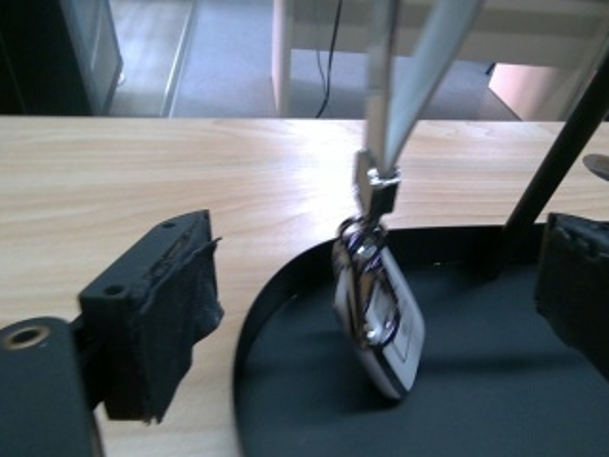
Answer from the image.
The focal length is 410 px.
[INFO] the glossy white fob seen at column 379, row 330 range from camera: 15 centimetres
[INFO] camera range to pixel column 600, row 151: 37 centimetres
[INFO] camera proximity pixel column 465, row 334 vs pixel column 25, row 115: pixel column 465, row 334
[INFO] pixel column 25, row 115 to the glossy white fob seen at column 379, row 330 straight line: 121 centimetres
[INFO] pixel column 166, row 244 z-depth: 9 centimetres
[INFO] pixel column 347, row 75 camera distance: 195 centimetres
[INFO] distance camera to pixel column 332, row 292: 22 centimetres
